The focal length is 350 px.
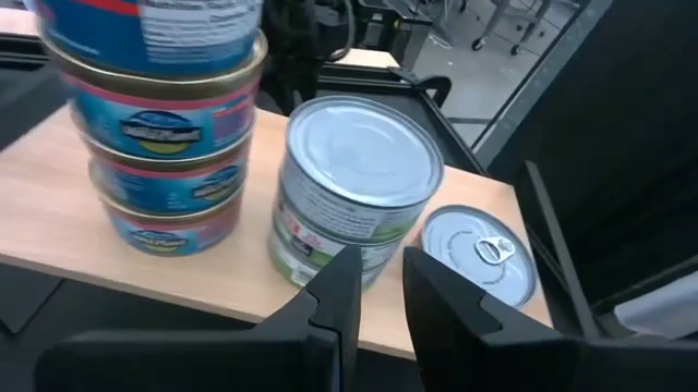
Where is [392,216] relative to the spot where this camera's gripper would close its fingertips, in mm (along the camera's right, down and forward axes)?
(9, -10, 57)

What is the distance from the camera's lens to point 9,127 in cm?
24.6

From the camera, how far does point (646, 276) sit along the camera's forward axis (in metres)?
1.15

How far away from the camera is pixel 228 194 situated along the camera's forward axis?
19.9 cm

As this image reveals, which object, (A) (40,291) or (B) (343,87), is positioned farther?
(B) (343,87)

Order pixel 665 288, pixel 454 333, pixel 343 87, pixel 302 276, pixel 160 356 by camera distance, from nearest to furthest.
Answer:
1. pixel 160 356
2. pixel 454 333
3. pixel 302 276
4. pixel 343 87
5. pixel 665 288

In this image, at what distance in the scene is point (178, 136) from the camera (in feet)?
0.49

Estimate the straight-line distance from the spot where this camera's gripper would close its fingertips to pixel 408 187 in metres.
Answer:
0.07

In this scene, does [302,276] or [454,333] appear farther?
[302,276]

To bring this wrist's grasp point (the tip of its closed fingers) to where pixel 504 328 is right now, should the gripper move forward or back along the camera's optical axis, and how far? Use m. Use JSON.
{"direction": "back", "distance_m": 0.050}

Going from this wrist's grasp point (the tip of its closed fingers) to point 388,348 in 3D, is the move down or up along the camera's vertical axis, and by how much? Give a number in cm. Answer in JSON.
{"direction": "down", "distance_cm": 7.5}

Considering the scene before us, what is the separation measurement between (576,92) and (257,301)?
4.615 feet

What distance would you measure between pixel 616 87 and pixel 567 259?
1185 millimetres

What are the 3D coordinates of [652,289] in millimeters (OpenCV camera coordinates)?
(962, 292, 1109)

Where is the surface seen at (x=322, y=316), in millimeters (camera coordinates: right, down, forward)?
(-5, 21, 62)

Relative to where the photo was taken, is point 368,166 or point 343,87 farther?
point 343,87

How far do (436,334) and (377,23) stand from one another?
2.32 metres

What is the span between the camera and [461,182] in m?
0.35

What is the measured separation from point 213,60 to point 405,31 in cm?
225.1

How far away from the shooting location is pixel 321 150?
17.4 cm

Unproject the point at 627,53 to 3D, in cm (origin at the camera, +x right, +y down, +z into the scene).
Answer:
(86.4, -44.9, 108.6)

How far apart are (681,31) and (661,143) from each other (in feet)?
1.02

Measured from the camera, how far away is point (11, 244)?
0.19 metres

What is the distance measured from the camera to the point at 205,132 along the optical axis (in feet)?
0.50

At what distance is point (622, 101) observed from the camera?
1119 millimetres

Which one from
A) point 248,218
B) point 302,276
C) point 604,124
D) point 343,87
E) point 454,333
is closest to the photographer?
point 454,333

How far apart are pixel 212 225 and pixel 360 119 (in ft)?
0.35
